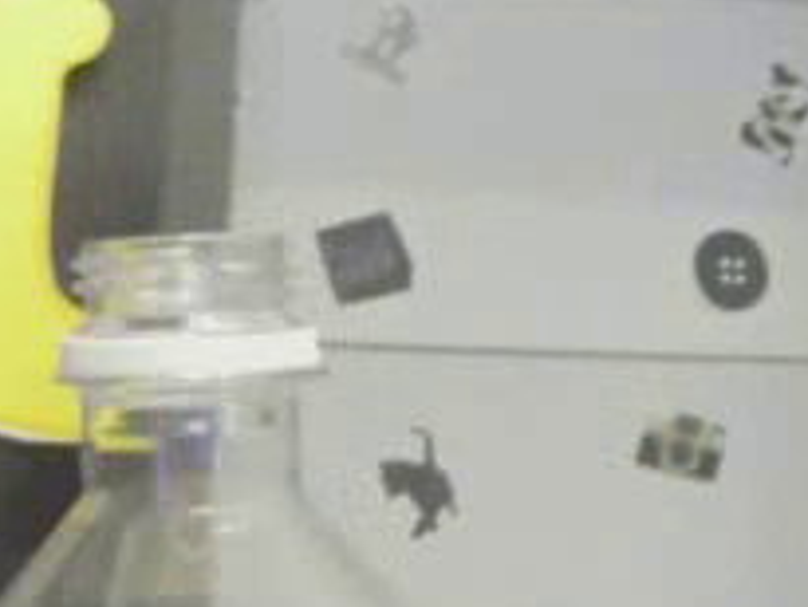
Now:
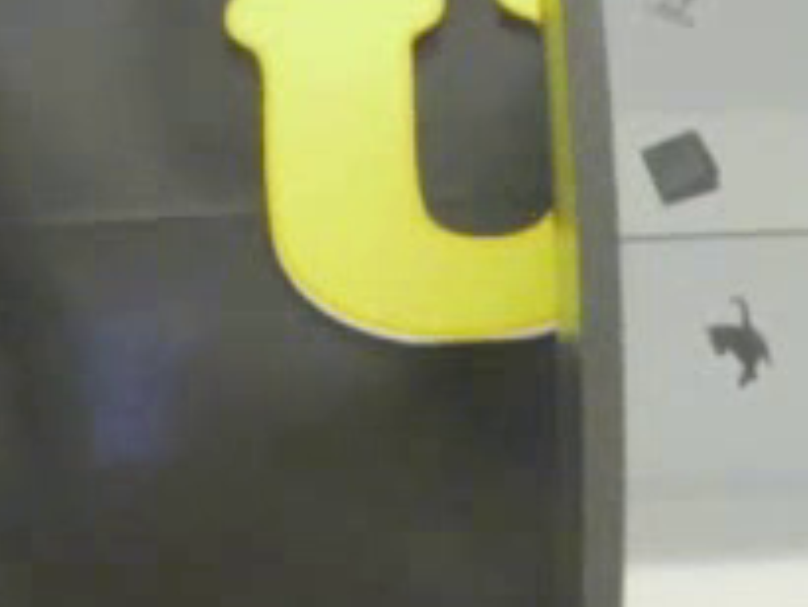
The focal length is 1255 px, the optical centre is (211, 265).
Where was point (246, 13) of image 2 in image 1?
out of view
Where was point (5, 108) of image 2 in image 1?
out of view
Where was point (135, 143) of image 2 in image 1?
out of view
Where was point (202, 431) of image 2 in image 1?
out of view
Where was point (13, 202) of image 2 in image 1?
out of view
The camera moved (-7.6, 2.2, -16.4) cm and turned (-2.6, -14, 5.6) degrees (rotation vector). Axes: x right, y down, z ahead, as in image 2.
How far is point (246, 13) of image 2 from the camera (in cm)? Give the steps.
Match in image 1: out of view, so can't triangulate
Estimated depth ≈ 99.0 cm
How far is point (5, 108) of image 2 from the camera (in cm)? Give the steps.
Match in image 1: out of view, so can't triangulate
Estimated depth ≈ 104.4 cm
